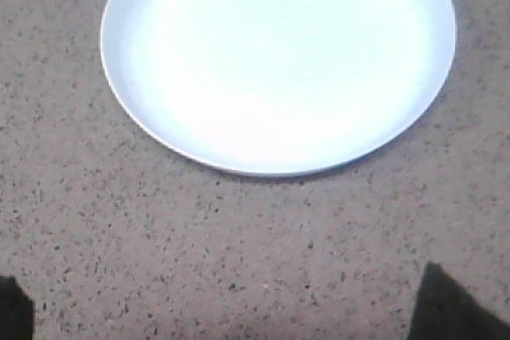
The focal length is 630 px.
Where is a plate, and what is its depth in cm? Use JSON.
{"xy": [278, 31], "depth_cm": 34.9}
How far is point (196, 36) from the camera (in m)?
0.351
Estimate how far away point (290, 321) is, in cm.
27.3
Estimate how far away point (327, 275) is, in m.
0.281
